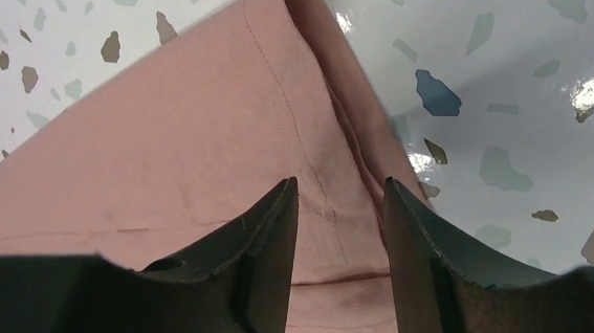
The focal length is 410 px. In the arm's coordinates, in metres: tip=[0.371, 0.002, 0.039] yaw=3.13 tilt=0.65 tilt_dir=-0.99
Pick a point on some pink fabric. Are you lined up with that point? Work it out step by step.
Pink fabric: at (171, 149)
Going straight down, the gripper lands at: (362, 164)
Error right in the picture ≈ -0.101 m
Error up in the picture ≈ -0.007 m, ignoring height (the point only appears above the landing spot because of the viewpoint)
Picture right, in the arm's axes = (cos(yaw), sin(yaw)) = (cos(3.13), sin(3.13)) = (-1.000, 0.012)
Picture up, in the arm's axes = (-sin(yaw), cos(yaw)) = (-0.012, -1.000)
Move = error right · picture right + error up · picture up = -0.101 · (-1.000, 0.012) + (-0.007) · (-0.012, -1.000) = (0.101, 0.006) m
New position = tip + move = (0.371, 0.002) + (0.101, 0.006) = (0.472, 0.008) m
Distance to move = √(0.101² + 0.006²) = 0.101 m
Lined up (within 0.02 m)? 0.101 ≥ 0.02, so no
